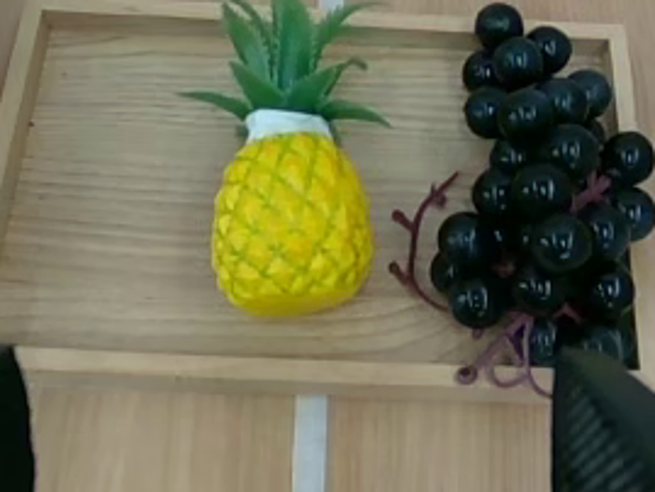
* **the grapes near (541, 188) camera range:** 326 millimetres
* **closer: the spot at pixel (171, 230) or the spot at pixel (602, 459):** the spot at pixel (602, 459)
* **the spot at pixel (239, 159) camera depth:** 342 millimetres
